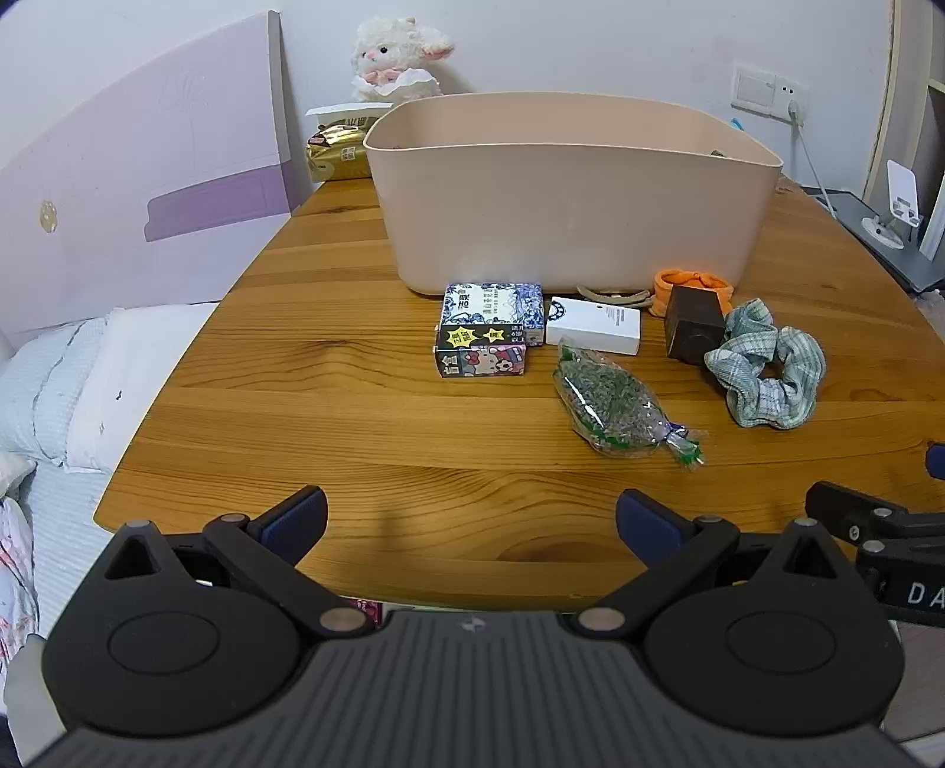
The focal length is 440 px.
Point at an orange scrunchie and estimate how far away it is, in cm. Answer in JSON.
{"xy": [667, 278], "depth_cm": 28.0}
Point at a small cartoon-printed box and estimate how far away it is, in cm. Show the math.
Pixel: (467, 350)
Opposite edges: (434, 351), (526, 347)
Size in the image = sqrt((526 - 434)**2 + (351 - 347)**2) = 92 px
Real size ~ 5.2 cm
Depth = focal length * real size / size in the image = 440 * 5.2 / 92 = 24.9 cm
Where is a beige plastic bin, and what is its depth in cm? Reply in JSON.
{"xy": [556, 190], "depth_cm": 24.0}
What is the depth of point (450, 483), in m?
0.216
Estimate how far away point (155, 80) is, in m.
0.517
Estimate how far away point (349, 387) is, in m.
0.267
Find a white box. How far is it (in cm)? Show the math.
Pixel: (595, 326)
Opposite edges: (547, 319), (639, 332)
Size in the image = sqrt((639 - 547)**2 + (332 - 319)**2) = 93 px
Real size ~ 5.9 cm
Depth = focal length * real size / size in the image = 440 * 5.9 / 93 = 27.9 cm
